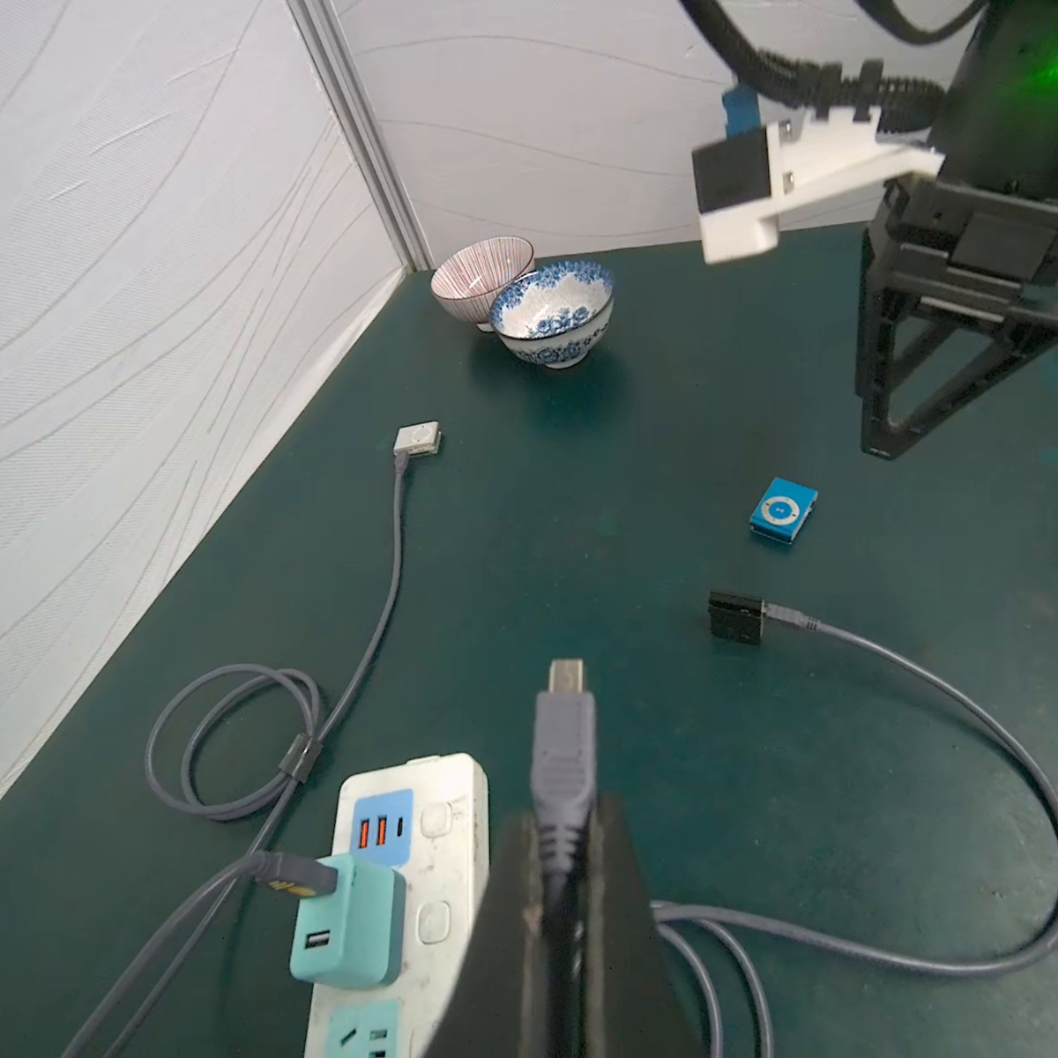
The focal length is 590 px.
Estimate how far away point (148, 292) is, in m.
0.52
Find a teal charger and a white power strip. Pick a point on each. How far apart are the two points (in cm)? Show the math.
Teal charger: pixel (347, 926), depth ≈ 23.7 cm
White power strip: pixel (432, 824), depth ≈ 29.9 cm
Difference across the image ≈ 2.4 cm
Depth difference = 29.9 - 23.7 = 6.2 cm
Distance = √(difference across the image² + depth difference²) = √(2.4² + 6.2²) = 6.6 cm
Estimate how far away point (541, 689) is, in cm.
36.4
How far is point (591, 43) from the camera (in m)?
0.59
